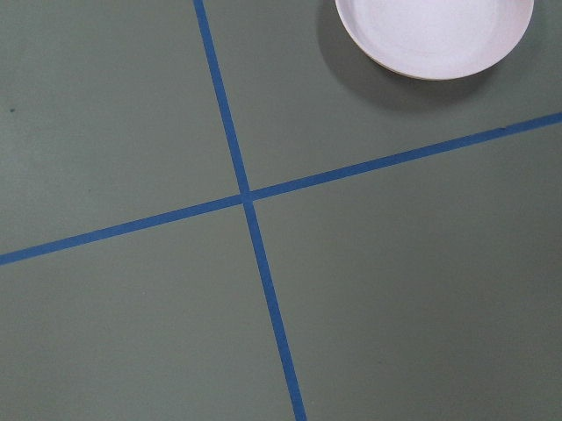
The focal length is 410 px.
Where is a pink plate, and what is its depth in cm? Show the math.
Pixel: (435, 39)
Endpoints: (354, 39), (520, 39)
Size in the image = 520 − 354 = 166 px
Actual size ≈ 16.0 cm
Depth = focal length × actual size / size in the image = 410 × 16.0 / 166 = 39.5 cm
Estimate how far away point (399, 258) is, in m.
0.39
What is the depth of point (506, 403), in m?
0.37
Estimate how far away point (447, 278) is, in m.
0.39
